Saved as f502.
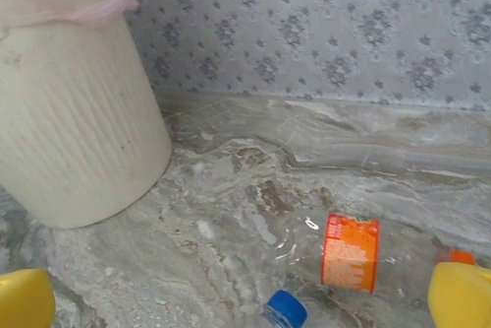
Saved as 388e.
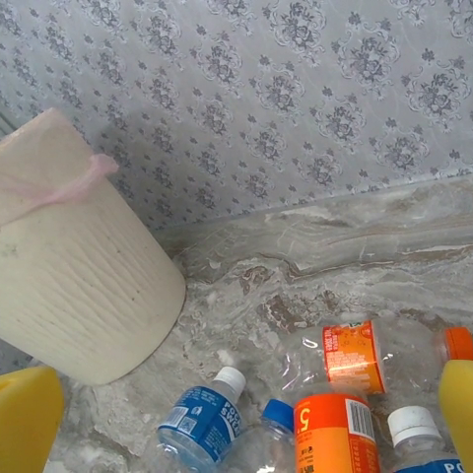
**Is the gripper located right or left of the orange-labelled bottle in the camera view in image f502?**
left

